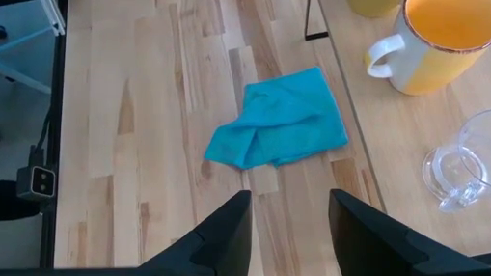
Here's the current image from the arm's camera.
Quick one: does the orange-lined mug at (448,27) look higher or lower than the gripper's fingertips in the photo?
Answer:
In the photo, the orange-lined mug at (448,27) appears higher than the gripper's fingertips.
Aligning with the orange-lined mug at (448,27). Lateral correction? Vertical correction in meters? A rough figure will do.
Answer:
Approximately 0.17 m to the right and 0.06 m up.
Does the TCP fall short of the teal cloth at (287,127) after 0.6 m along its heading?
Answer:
no
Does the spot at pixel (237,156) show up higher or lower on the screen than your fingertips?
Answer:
In the 2D image, the spot at pixel (237,156) appears higher than the fingertips.
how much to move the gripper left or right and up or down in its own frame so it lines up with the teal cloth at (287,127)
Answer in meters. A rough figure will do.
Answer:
The sideways and vertical offset from the gripper's axis to the teal cloth at (287,127) is 0.03 m to the right and 0.09 m down.
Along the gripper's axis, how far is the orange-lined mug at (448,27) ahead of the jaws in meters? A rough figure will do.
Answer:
About 0.24 m.
